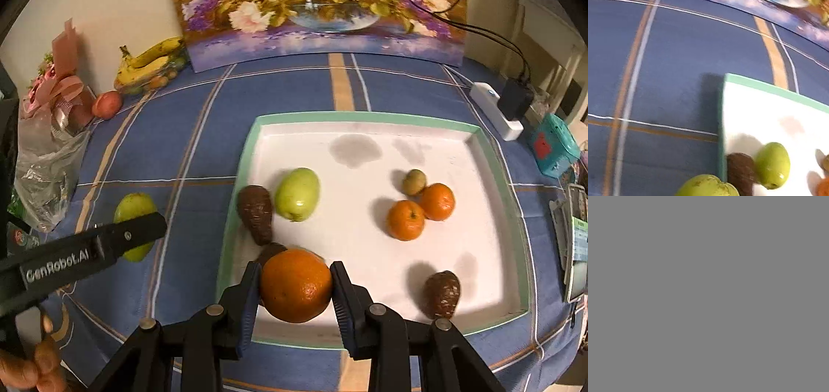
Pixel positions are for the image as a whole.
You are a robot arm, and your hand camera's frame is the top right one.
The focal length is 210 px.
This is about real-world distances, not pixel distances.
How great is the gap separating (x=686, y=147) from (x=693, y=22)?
0.684 ft

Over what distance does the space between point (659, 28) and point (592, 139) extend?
183mm

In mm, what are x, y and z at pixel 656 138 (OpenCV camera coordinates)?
(-50, 38, 198)

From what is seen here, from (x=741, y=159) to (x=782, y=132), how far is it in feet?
0.332

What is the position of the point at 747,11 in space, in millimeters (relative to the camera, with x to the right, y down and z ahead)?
(80, -183, 414)

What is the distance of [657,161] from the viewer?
185mm

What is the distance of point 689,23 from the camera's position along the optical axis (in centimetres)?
32.1

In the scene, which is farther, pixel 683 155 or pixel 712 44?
pixel 712 44

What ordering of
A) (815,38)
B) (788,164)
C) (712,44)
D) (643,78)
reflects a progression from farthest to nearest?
(815,38), (712,44), (643,78), (788,164)

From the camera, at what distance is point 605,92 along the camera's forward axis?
0.208 metres

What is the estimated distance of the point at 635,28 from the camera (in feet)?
0.907

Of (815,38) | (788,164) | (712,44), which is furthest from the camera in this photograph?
(815,38)

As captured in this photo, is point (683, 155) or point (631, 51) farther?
point (631, 51)

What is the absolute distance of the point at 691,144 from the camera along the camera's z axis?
207mm

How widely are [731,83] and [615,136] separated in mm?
142

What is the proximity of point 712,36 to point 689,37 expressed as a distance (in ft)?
0.129

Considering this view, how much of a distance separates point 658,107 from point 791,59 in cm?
26.0

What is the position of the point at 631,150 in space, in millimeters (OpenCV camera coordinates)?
(-71, 47, 183)

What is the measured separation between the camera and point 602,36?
252 millimetres

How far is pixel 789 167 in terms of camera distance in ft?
0.631

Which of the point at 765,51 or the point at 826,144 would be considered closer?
the point at 826,144

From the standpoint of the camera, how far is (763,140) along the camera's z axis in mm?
238

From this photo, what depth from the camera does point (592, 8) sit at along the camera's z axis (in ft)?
0.927
